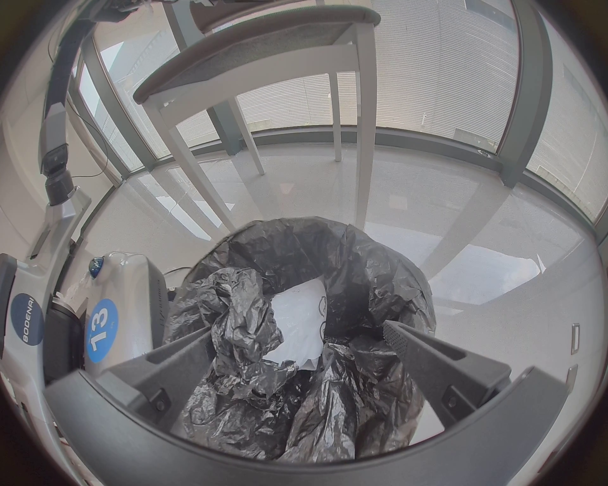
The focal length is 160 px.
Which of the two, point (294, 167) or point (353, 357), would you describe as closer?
point (353, 357)

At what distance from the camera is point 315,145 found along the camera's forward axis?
0.744 m

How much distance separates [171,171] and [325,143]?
1276 mm

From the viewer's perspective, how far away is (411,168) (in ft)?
1.739

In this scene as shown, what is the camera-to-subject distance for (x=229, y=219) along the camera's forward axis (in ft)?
1.246

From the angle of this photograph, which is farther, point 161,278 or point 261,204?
point 261,204

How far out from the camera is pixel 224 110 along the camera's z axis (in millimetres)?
715

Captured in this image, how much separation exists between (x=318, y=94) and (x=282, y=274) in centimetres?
86.6

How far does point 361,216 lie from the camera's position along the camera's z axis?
39.2cm

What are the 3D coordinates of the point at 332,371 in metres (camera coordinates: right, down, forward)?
(0.024, 0.105, 0.111)

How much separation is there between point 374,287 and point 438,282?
0.318 meters

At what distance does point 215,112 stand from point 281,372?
3.569 feet

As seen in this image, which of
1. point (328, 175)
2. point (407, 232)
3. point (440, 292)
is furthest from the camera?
point (328, 175)

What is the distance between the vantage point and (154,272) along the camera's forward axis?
22.8 cm

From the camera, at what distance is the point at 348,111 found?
64.0 centimetres

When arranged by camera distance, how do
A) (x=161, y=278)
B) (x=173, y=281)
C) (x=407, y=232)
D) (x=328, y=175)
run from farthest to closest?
1. (x=328, y=175)
2. (x=173, y=281)
3. (x=407, y=232)
4. (x=161, y=278)

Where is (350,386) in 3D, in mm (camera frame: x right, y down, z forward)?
(37, 111, 99)

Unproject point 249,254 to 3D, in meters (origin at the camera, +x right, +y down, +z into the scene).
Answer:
(-0.056, 0.012, 0.167)

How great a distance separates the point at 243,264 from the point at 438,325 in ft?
1.246

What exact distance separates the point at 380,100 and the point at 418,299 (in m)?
0.856

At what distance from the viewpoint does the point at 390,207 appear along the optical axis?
17.55 inches

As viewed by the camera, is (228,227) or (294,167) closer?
(228,227)

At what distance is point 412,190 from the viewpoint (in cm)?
46.7
